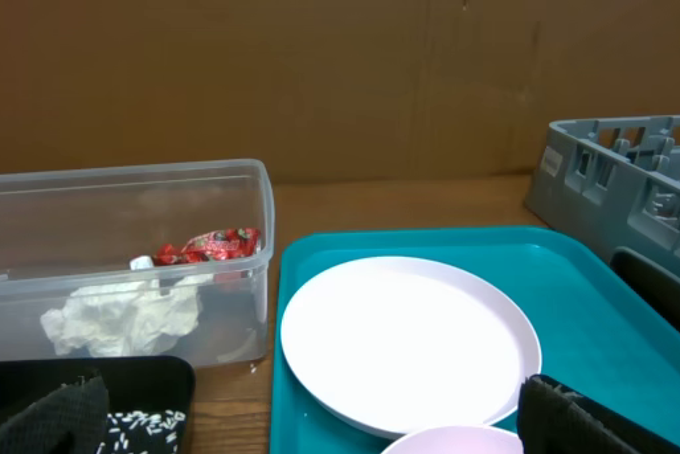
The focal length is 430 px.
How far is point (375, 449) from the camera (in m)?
0.263
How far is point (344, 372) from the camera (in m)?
0.308
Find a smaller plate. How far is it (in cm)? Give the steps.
Location: (412, 346)
Edge pixels: (287, 362), (530, 326)
Size in pixels = sqrt((530 - 287)**2 + (362 - 326)**2) = 246 px
Real size ~ 18.3 cm
Distance = focal length * real size / size in pixels = 430 * 18.3 / 246 = 32.0 cm
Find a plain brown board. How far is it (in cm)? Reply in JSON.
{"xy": [361, 90], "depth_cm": 55.9}
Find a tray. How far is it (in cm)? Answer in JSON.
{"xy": [618, 355], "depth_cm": 32.2}
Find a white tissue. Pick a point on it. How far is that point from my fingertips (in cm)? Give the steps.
Where the fingertips would meet: pixel (310, 392), depth ~ 9.5 cm
White tissue: pixel (118, 319), depth ~ 27.9 cm
Ahead = object depth - fingertip depth = 27.9 - 9.5 = 18.4 cm
Right of the fingertips ~ -12.7 cm
Down from the fingertips ~ 1.8 cm
Straight-line distance = sqrt(ahead**2 + right**2 + down**2) = sqrt(18.4**2 + (-12.7)**2 + 1.8**2) = 22.4 cm
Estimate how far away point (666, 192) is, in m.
0.377
